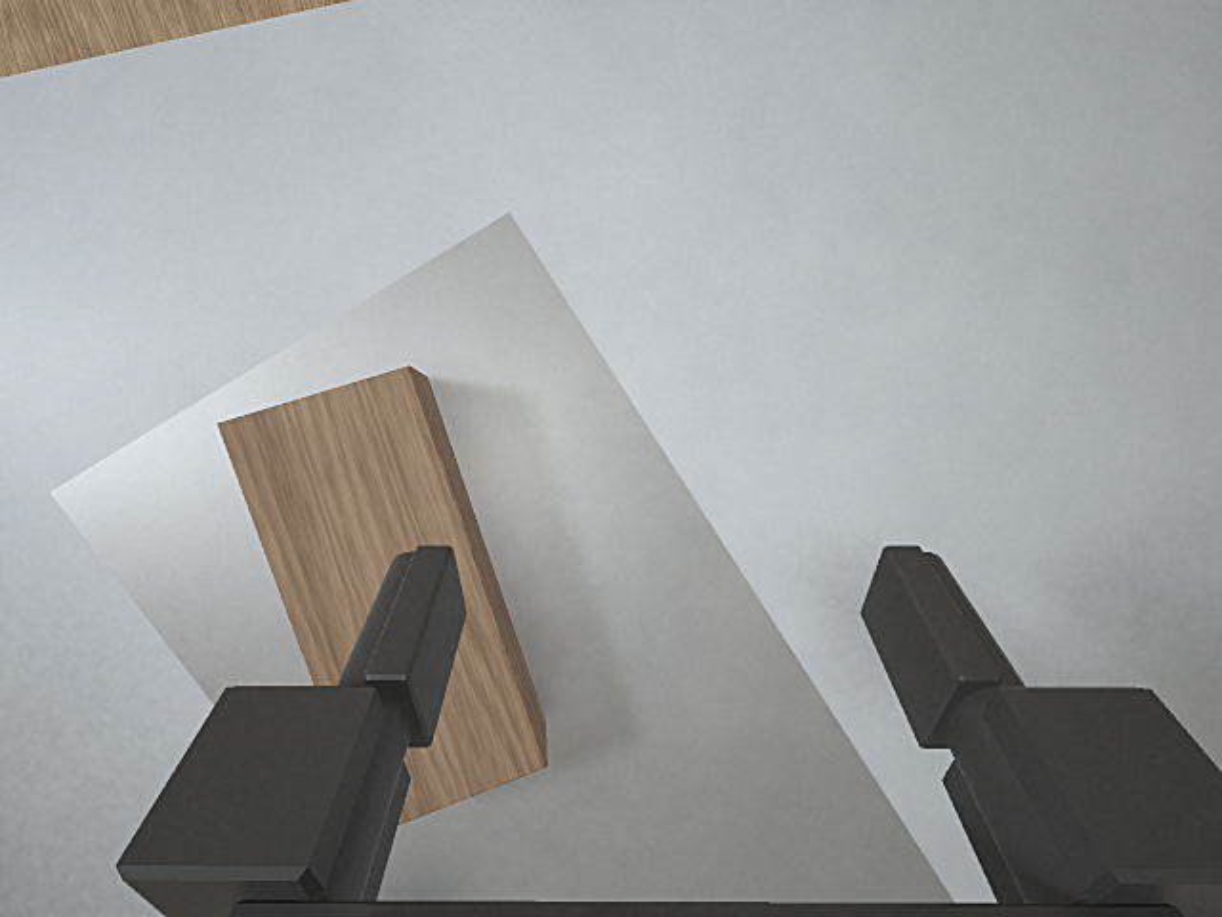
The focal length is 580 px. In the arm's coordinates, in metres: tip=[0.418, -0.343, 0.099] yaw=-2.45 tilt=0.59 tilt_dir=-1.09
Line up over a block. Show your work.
Block: pixel (340, 539)
Going straight down, the gripper lands at: (596, 508)
Gap right in the picture: about -0.090 m
Gap up in the picture: about -0.005 m
Picture right, in the arm's axes = (cos(yaw), sin(yaw)) = (cos(-2.45), sin(-2.45)) = (-0.770, -0.638)
Picture up, in the arm's axes = (-sin(yaw), cos(yaw)) = (0.638, -0.770)
Move = gap right * picture right + gap up * picture up = -0.090 * (-0.770, -0.638) + (-0.005) * (0.638, -0.770) = (0.066, 0.061) m
Target = tip + move = (0.418, -0.343) + (0.066, 0.061) = (0.484, -0.282) m
Length of the move = sqrt(0.066^2 + 0.061^2) = 0.090 m
Lined up to begin with (within 0.02 m)? 0.090 >= 0.02, so no
